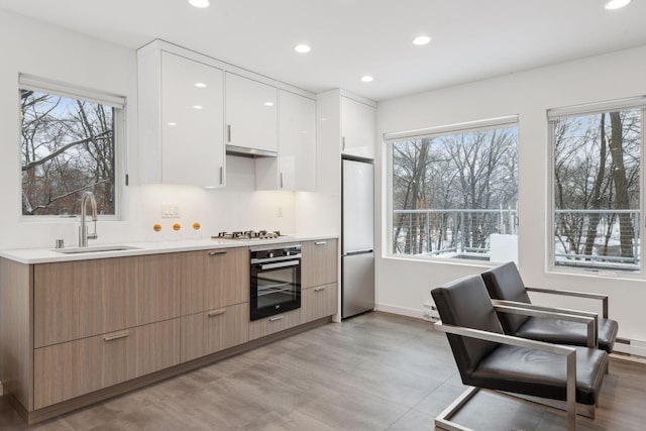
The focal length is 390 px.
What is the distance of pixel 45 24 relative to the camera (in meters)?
2.73

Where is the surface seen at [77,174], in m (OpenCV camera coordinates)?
(-1.89, -0.32, 3.02)

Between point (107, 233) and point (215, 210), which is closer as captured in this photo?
point (107, 233)

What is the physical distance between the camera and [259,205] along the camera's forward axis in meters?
4.24

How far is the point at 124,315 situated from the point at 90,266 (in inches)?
15.4

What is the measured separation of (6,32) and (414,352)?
3756mm

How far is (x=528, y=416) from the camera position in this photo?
226cm

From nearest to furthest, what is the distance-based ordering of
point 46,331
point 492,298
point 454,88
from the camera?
point 46,331, point 492,298, point 454,88

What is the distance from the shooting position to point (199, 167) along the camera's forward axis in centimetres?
329

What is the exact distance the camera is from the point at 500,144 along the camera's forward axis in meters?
3.96

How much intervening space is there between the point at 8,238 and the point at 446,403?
3000mm

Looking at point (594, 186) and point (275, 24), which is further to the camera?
point (594, 186)

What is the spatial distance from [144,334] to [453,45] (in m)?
3.14

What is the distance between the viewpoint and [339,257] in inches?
167

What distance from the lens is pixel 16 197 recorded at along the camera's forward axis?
8.51 ft

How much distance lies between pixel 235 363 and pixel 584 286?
301cm

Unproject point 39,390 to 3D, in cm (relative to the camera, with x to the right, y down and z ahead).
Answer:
(-156, 96, 216)

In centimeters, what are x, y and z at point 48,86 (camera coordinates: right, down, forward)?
(-197, -93, 281)

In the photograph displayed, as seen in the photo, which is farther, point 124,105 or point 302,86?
point 302,86

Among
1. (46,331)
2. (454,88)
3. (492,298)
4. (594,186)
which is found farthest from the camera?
(454,88)

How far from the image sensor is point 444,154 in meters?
4.35

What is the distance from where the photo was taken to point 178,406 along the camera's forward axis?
7.88 feet

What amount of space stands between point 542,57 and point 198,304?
3.48m
